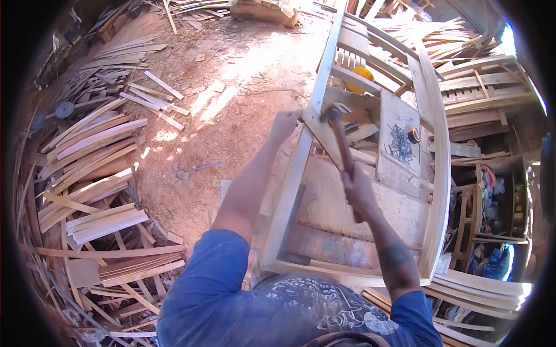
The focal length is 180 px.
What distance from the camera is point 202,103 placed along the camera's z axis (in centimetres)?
138.0

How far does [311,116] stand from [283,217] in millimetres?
303

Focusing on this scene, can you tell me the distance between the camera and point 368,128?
103.9 cm

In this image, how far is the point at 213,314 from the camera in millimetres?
141

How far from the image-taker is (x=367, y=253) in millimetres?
573

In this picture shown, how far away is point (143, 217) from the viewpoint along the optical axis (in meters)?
1.025

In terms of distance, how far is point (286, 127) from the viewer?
461mm

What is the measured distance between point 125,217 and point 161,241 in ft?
1.317

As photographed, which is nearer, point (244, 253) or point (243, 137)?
point (244, 253)

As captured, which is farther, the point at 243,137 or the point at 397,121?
the point at 243,137

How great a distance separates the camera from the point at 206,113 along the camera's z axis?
138.2 centimetres

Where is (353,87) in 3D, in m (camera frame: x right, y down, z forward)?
(0.512, -0.669, 1.105)

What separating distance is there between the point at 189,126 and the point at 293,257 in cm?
135.2

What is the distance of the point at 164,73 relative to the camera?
4.472 feet

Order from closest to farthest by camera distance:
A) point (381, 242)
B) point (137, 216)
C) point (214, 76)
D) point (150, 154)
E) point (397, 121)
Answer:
1. point (381, 242)
2. point (397, 121)
3. point (137, 216)
4. point (150, 154)
5. point (214, 76)

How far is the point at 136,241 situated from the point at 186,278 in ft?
4.742

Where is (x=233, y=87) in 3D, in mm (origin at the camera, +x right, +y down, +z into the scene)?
(-470, -865, 1483)

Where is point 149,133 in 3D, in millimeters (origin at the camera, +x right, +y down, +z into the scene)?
(-1184, -400, 1208)

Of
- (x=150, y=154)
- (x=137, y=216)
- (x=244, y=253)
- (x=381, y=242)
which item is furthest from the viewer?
(x=150, y=154)

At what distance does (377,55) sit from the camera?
1906mm

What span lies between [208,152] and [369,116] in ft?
4.057

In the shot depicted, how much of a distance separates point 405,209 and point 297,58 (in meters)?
1.828

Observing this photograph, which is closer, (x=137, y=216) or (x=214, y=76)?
(x=137, y=216)
